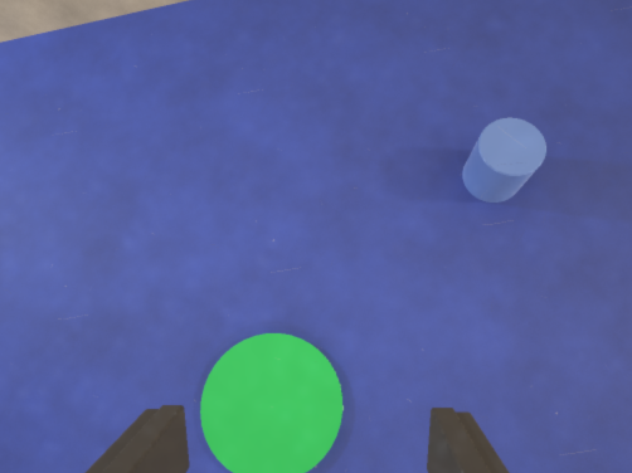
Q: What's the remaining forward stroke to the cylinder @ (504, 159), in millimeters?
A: 143 mm
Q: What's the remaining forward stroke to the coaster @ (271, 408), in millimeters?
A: 112 mm
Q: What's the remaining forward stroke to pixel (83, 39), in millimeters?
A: 261 mm
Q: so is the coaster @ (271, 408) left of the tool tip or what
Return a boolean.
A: true
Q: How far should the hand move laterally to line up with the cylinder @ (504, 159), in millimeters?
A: 118 mm to the right
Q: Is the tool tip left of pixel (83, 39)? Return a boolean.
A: false
